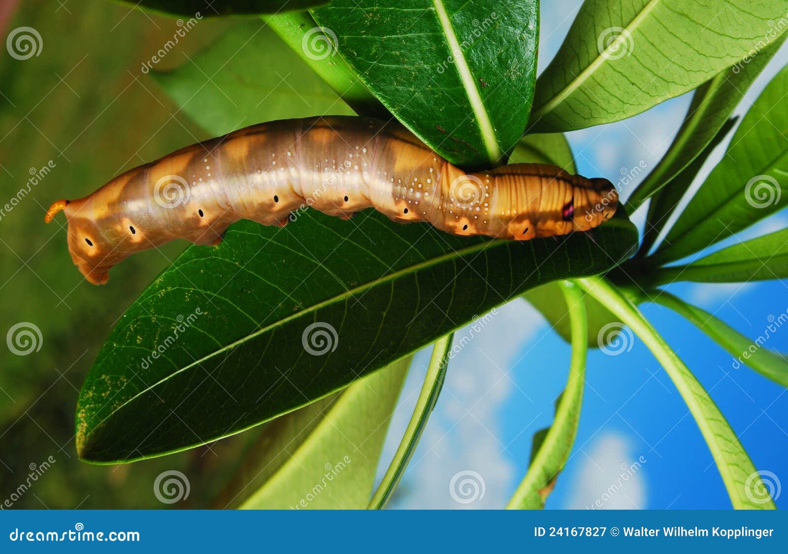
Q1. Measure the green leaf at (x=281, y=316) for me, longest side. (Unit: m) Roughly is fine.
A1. That's around 0.08 metres.

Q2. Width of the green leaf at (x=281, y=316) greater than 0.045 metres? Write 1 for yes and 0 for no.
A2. 0

